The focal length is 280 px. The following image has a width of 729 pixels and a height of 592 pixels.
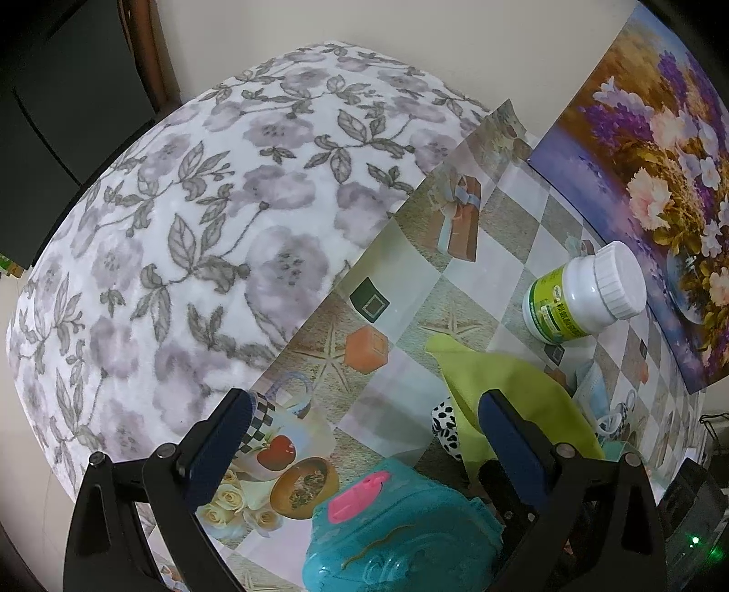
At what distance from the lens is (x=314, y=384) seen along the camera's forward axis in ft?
0.545

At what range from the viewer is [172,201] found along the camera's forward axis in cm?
19.1

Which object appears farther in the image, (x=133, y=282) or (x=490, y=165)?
(x=490, y=165)

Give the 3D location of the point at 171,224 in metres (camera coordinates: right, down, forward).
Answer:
(-0.161, -0.074, 0.186)

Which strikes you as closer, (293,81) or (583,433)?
(583,433)

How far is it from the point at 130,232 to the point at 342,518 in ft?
0.891

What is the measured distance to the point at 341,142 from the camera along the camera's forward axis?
0.229 meters

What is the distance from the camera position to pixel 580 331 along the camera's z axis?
15.4cm

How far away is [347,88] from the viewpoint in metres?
0.258

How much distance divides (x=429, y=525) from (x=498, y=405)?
0.055 meters

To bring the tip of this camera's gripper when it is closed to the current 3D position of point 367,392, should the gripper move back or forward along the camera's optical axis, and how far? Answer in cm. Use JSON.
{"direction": "forward", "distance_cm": 4.4}

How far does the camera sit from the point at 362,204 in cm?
21.3

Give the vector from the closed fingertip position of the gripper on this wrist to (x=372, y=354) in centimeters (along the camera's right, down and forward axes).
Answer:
(0.6, -0.7, 4.9)

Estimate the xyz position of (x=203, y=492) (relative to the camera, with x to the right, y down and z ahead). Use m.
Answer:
(-0.049, 0.055, 0.061)

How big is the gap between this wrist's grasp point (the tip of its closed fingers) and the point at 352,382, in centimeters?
4.4

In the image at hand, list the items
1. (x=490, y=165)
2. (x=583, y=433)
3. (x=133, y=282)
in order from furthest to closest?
1. (x=490, y=165)
2. (x=133, y=282)
3. (x=583, y=433)

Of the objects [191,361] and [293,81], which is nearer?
[191,361]

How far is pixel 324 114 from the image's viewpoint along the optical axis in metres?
0.238

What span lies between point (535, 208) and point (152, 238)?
0.372 meters

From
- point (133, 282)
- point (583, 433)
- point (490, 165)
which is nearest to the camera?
point (583, 433)

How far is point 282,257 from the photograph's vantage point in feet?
0.630

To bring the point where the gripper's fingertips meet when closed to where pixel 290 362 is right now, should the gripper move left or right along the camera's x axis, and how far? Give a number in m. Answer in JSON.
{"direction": "left", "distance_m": 0.043}

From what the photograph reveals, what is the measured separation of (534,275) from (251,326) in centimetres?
24.1

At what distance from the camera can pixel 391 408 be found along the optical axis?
17.5cm

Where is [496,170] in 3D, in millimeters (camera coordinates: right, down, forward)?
(142, -152, 246)

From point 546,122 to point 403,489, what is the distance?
0.454 meters

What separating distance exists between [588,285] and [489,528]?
0.500ft
